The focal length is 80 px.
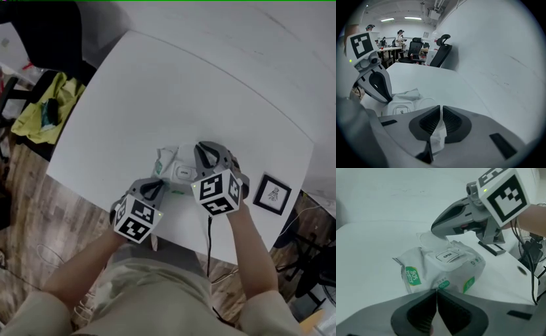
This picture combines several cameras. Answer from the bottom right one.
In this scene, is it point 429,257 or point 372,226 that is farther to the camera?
point 372,226

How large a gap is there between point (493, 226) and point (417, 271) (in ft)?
0.526

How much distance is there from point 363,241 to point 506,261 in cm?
55.9

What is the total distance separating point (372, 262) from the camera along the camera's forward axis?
132mm

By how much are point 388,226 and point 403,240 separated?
0.521 feet

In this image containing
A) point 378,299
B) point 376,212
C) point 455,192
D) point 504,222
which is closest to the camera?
point 378,299

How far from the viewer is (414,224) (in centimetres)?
38.8

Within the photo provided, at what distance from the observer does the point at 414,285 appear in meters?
0.115

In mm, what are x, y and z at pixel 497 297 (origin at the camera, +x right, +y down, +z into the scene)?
(144, 116, 159)

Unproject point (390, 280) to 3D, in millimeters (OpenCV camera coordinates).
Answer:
(-87, 50, 117)

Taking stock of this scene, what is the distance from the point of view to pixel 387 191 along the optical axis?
278 mm

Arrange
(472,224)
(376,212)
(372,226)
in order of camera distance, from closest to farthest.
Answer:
(472,224) → (372,226) → (376,212)

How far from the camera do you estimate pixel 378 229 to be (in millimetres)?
258

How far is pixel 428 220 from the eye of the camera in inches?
18.26

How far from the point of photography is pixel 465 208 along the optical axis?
14.9 cm

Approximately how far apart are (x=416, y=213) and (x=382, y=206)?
0.634 feet

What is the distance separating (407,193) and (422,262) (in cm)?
40.2

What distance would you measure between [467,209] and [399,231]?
0.847ft

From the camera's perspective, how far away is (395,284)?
0.371 ft

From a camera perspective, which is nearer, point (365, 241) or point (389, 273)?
point (389, 273)

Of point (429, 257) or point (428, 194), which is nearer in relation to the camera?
point (429, 257)

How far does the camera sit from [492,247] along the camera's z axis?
375 mm

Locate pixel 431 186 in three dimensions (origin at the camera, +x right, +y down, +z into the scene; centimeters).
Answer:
(-4.6, -36.1, 35.4)
